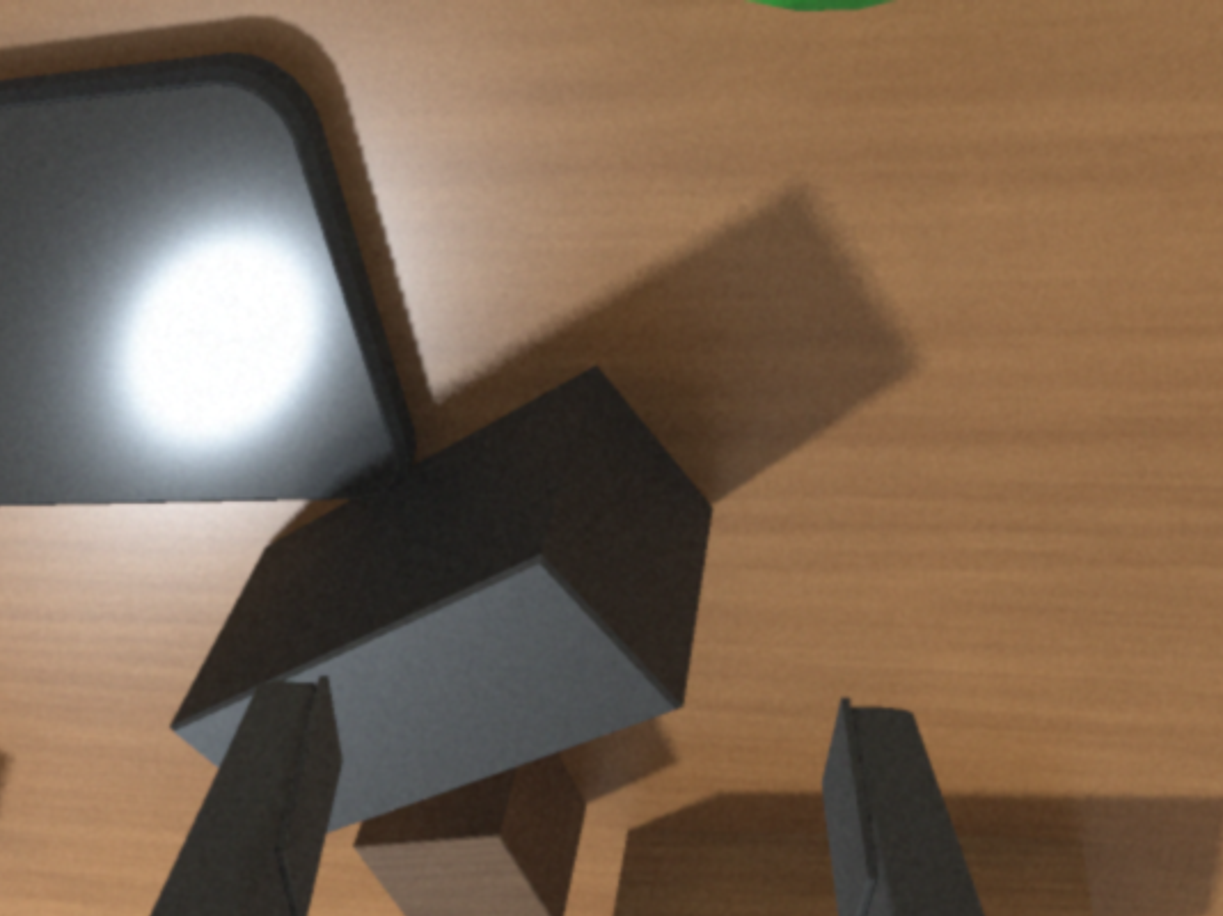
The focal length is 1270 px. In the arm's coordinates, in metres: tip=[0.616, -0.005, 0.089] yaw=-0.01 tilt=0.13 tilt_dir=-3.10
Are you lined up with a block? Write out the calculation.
Block: pixel (482, 853)
Spot straight below the gripper: (674, 315)
Offset right in the picture ≈ -0.027 m
Offset up in the picture ≈ -0.104 m
Picture right, in the arm's axes = (cos(yaw), sin(yaw)) = (cos(-0.01), sin(-0.01)) = (1.000, -0.010)
Picture up, in the arm's axes = (-sin(yaw), cos(yaw)) = (0.010, 1.000)
Move = offset right * picture right + offset up * picture up = -0.027 * (1.000, -0.010) + (-0.104) * (0.010, 1.000) = (-0.028, -0.104) m
Goal = tip + move = (0.616, -0.005) + (-0.028, -0.104) = (0.588, -0.109) m
Length of the move = sqrt((-0.028)^2 + (-0.104)^2) = 0.108 m
Lined up (within 0.02 m)? 0.108 >= 0.02, so no
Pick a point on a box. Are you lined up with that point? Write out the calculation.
Box: pixel (477, 605)
Spot straight below the gripper: (674, 315)
Offset right in the picture ≈ -0.021 m
Offset up in the picture ≈ -0.021 m
Picture right, in the arm's axes = (cos(yaw), sin(yaw)) = (cos(-0.01), sin(-0.01)) = (1.000, -0.010)
Picture up, in the arm's axes = (-sin(yaw), cos(yaw)) = (0.010, 1.000)
Move = offset right * picture right + offset up * picture up = -0.021 * (1.000, -0.010) + (-0.021) * (0.010, 1.000) = (-0.021, -0.021) m
Goal = tip + move = (0.616, -0.005) + (-0.021, -0.021) = (0.595, -0.026) m
Length of the move = sqrt((-0.021)^2 + (-0.021)^2) = 0.030 m
Lined up (within 0.02 m)? 0.030 >= 0.02, so no
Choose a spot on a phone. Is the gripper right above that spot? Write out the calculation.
Phone: pixel (97, 296)
Spot straight below the gripper: (674, 315)
Offset right in the picture ≈ -0.092 m
Offset up in the picture ≈ -0.002 m
Picture right, in the arm's axes = (cos(yaw), sin(yaw)) = (cos(-0.01), sin(-0.01)) = (1.000, -0.010)
Picture up, in the arm's axes = (-sin(yaw), cos(yaw)) = (0.010, 1.000)
Move = offset right * picture right + offset up * picture up = -0.092 * (1.000, -0.010) + (-0.002) * (0.010, 1.000) = (-0.092, -0.001) m
Goal = tip + move = (0.616, -0.005) + (-0.092, -0.001) = (0.524, -0.006) m
Length of the move = sqrt((-0.092)^2 + (-0.001)^2) = 0.092 m
Lined up (within 0.02 m)? 0.092 >= 0.02, so no
